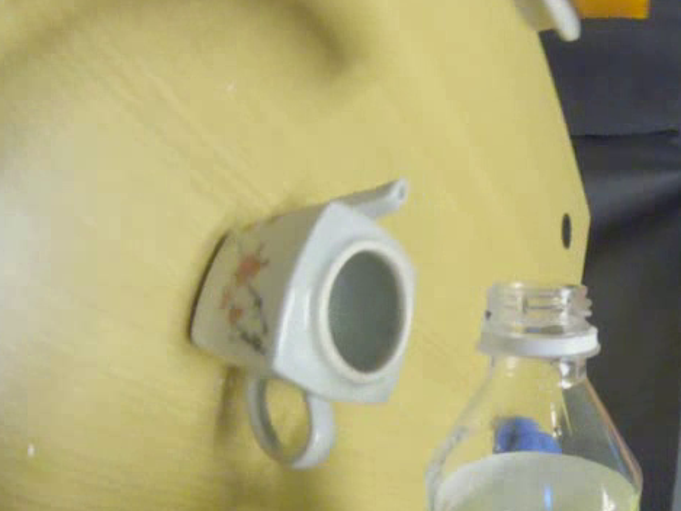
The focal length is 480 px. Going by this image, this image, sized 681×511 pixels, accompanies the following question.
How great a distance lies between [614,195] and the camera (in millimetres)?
824

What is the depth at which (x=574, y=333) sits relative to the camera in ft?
0.322

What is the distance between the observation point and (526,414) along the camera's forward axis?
0.322 feet

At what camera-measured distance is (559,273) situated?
655mm

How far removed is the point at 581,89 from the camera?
2.617 ft

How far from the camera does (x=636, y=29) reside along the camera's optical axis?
691 millimetres

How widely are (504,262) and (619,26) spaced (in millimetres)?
689

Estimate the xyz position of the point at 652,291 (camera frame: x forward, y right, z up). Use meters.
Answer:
(0.621, 0.496, -0.054)

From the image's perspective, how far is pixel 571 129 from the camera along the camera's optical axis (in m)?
0.956

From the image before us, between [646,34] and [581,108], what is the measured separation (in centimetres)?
24.2

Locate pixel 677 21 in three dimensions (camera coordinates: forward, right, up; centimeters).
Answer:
(64.2, 57.1, 58.3)

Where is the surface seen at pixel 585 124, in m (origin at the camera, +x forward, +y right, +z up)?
(0.917, 0.519, 0.363)

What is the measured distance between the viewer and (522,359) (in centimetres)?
10.4

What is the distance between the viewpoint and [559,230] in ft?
2.192

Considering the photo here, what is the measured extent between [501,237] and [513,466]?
0.407 m
